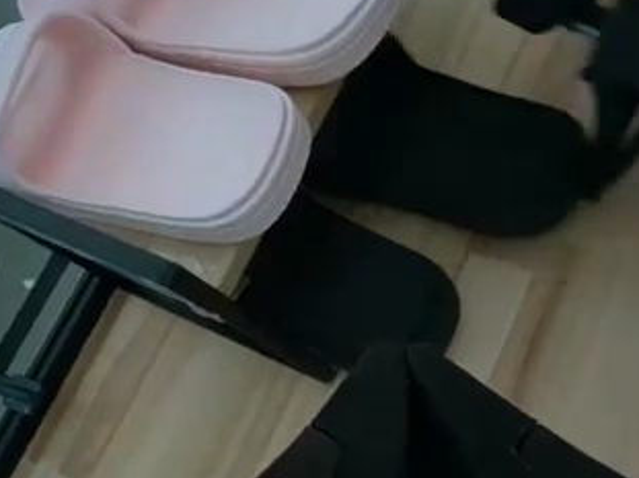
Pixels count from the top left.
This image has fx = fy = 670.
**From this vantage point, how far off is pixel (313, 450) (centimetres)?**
6.8

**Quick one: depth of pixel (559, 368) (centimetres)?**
37.3

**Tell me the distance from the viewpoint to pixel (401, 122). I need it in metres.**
0.458

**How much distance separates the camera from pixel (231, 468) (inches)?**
16.6

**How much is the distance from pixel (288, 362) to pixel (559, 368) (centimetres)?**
15.8

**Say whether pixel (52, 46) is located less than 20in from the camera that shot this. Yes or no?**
Yes

